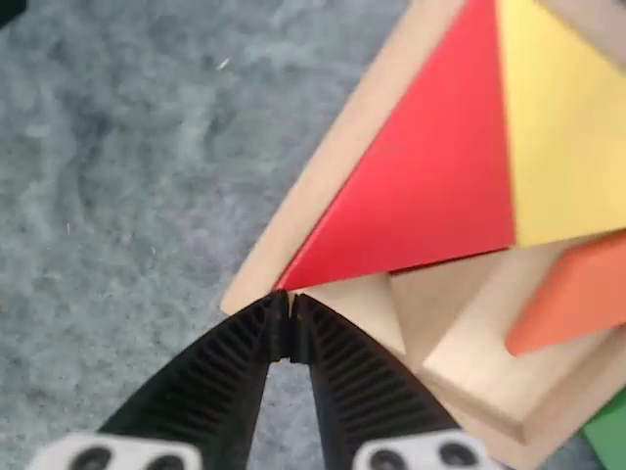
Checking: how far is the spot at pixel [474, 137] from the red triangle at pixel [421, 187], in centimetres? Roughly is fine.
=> 2 centimetres
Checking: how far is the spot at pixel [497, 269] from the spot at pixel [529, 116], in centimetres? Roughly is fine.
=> 5 centimetres
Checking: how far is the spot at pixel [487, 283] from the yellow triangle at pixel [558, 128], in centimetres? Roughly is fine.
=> 5 centimetres
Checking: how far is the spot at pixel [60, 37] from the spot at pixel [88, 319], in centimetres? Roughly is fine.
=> 8 centimetres
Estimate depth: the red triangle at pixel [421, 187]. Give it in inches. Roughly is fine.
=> 5 inches
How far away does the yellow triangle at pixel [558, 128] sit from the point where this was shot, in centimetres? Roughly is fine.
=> 11 centimetres
